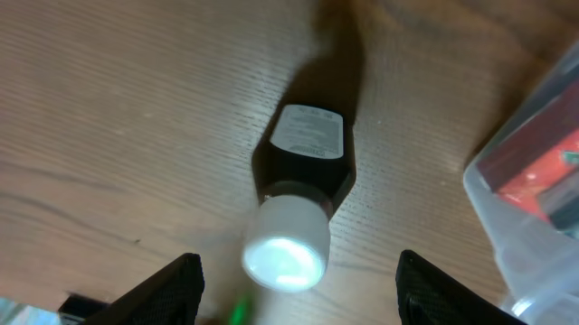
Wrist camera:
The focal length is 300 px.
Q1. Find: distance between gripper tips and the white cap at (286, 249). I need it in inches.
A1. I'd put it at 0.3 inches.

